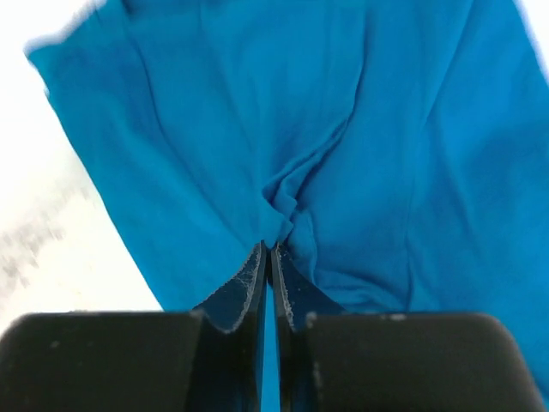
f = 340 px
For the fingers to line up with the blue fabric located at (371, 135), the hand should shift five centimetres to the right.
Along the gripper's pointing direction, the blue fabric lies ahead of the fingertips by five centimetres.
